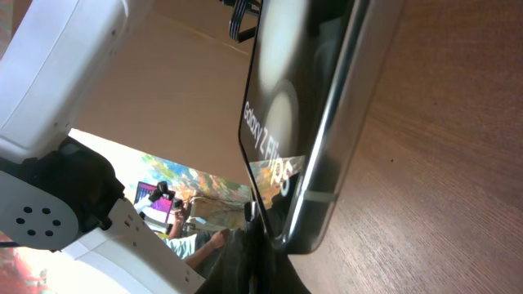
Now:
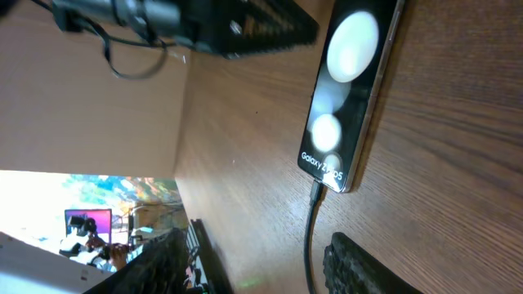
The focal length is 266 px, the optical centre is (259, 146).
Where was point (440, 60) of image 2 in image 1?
out of view
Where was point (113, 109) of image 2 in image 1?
[216, 109]
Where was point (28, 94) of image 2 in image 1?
[153, 82]
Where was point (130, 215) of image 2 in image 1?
[189, 202]
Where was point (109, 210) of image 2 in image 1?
[173, 192]
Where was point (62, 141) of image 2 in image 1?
[167, 129]
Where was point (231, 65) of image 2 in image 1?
[359, 98]
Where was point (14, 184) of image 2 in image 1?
[107, 148]
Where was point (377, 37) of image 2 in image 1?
out of view
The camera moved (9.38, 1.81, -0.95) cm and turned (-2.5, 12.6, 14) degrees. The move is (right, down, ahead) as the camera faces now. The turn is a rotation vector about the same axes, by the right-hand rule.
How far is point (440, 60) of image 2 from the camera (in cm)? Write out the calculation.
In image 1: out of view, so can't triangulate
Depth by eye ~ 16.4 cm
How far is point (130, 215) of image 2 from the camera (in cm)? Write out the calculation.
In image 1: (189, 202)
Lens distortion: small
Corrected for the turn = (189, 202) rotated by (2.5, -12.6, -14) degrees = (139, 218)
Disparity in x = 139 - 130 = 9 px, too small to triangulate
Depth by eye ~ 235.8 cm
